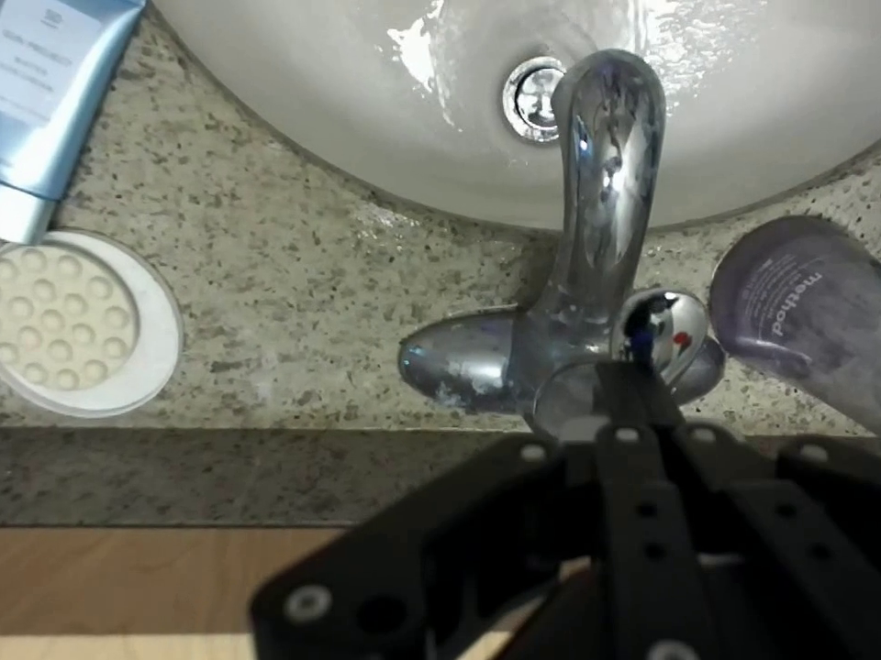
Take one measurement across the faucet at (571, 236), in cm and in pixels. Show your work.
True size: about 16.5 cm
Edge pixels: (466, 410), (662, 88)
Apparent size = sqrt((662 - 466)^2 + (410 - 88)^2) = 377 px
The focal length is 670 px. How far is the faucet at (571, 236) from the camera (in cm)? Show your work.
Depth = focal length * true size / apparent size = 670 * 16.5 / 377 = 29.3 cm
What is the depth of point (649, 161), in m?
0.241
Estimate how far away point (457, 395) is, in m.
0.318
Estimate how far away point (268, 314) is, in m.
0.315
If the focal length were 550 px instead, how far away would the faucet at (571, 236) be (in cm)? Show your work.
Depth = focal length * true size / apparent size = 550 * 16.5 / 377 = 24.1 cm
